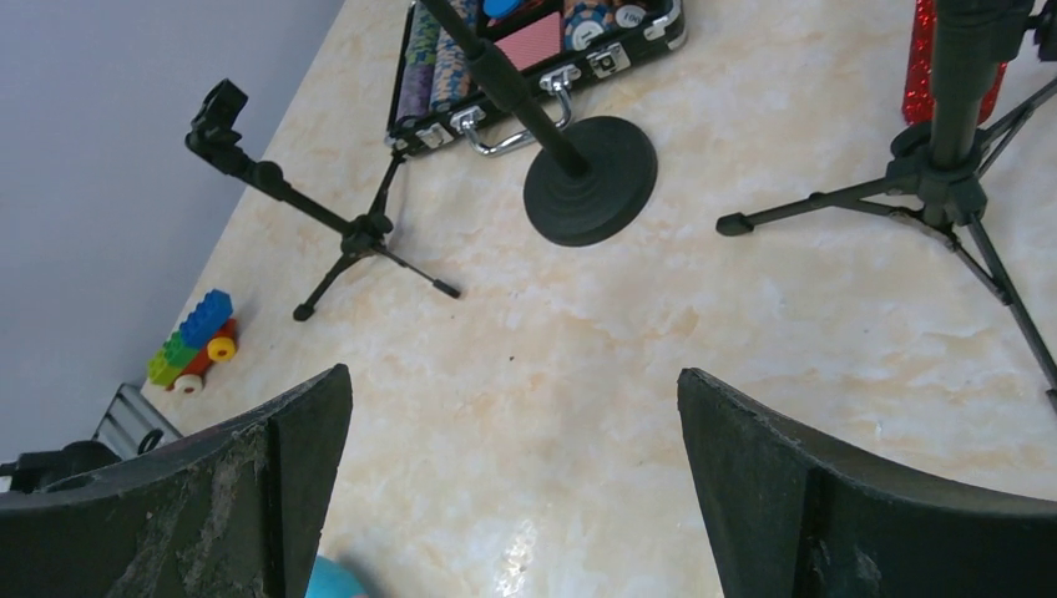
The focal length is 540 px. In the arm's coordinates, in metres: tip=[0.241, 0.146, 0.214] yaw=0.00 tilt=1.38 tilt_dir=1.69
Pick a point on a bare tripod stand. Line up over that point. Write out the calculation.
Bare tripod stand: pixel (945, 156)
Where the gripper would land: (707, 481)
Offset right in the picture ≈ 0.139 m
Offset up in the picture ≈ 0.106 m
Picture right, in the arm's axes = (cos(yaw), sin(yaw)) = (cos(0.00), sin(0.00)) = (1.000, 0.000)
Picture up, in the arm's axes = (-sin(yaw), cos(yaw)) = (0.000, 1.000)
Move = offset right × picture right + offset up × picture up = 0.139 × (1.000, 0.000) + 0.106 × (0.000, 1.000) = (0.139, 0.106) m
New position = tip + move = (0.241, 0.146) + (0.139, 0.106) = (0.380, 0.252) m
Distance to move = √(0.139² + 0.106²) = 0.175 m
Lined up to begin with (within 0.02 m)? 0.175 ≥ 0.02, so no
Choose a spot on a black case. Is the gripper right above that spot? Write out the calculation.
Black case: pixel (622, 49)
Where the gripper would land: (707, 481)
Offset right in the picture ≈ -0.005 m
Offset up in the picture ≈ 0.317 m
Picture right, in the arm's axes = (cos(yaw), sin(yaw)) = (cos(0.00), sin(0.00)) = (1.000, 0.000)
Picture up, in the arm's axes = (-sin(yaw), cos(yaw)) = (0.000, 1.000)
Move = offset right × picture right + offset up × picture up = -0.005 × (1.000, 0.000) + 0.317 × (0.000, 1.000) = (-0.005, 0.317) m
New position = tip + move = (0.241, 0.146) + (-0.005, 0.317) = (0.236, 0.463) m
Distance to move = √((-0.005)² + 0.317²) = 0.317 m
Lined up (within 0.02 m)? 0.317 ≥ 0.02, so no
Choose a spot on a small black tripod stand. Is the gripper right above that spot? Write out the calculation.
Small black tripod stand: pixel (211, 140)
Where the gripper would land: (707, 481)
Offset right in the picture ≈ -0.267 m
Offset up in the picture ≈ 0.231 m
Picture right, in the arm's axes = (cos(yaw), sin(yaw)) = (cos(0.00), sin(0.00)) = (1.000, 0.000)
Picture up, in the arm's axes = (-sin(yaw), cos(yaw)) = (0.000, 1.000)
Move = offset right × picture right + offset up × picture up = -0.267 × (1.000, 0.000) + 0.231 × (0.000, 1.000) = (-0.267, 0.231) m
New position = tip + move = (0.241, 0.146) + (-0.267, 0.231) = (-0.026, 0.377) m
Distance to move = √((-0.267)² + 0.231²) = 0.353 m
Lined up (within 0.02 m)? 0.353 ≥ 0.02, so no
